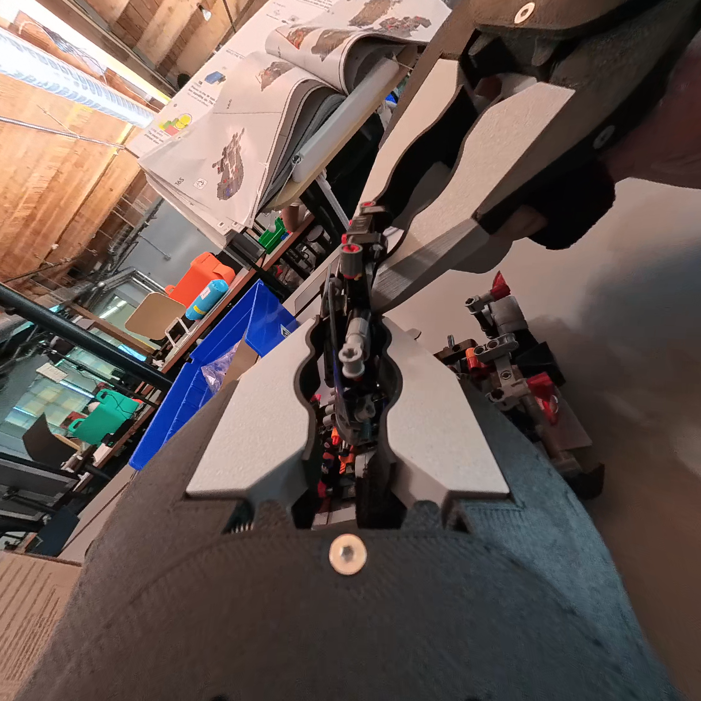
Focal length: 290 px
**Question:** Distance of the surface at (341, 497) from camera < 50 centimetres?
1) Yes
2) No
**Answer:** 1)

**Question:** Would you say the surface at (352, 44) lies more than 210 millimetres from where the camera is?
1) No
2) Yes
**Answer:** 2)

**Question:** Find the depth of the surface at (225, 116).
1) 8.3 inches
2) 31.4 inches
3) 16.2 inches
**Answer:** 3)

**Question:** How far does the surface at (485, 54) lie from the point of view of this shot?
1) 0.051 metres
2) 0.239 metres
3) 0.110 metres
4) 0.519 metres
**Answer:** 3)

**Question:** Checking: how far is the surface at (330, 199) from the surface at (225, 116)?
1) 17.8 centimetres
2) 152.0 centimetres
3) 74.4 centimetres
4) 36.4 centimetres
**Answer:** 1)

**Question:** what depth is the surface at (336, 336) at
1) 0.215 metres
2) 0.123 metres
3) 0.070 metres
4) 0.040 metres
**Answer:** 2)

